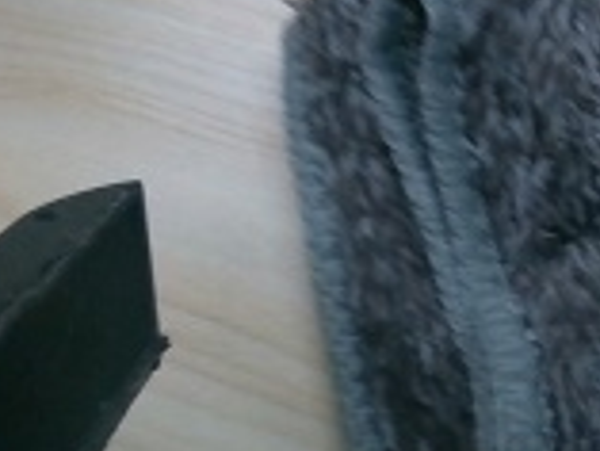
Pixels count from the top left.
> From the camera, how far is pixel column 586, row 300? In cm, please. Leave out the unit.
9.6
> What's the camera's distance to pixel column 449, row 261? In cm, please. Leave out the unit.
10.5
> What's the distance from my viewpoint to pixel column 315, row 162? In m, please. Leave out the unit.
0.126
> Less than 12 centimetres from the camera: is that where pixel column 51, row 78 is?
No.
